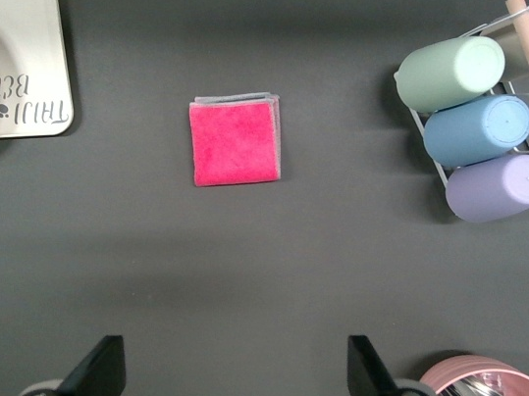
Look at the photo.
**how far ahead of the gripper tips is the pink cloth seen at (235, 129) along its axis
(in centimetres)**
36.7

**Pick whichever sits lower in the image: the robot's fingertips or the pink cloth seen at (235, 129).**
the robot's fingertips

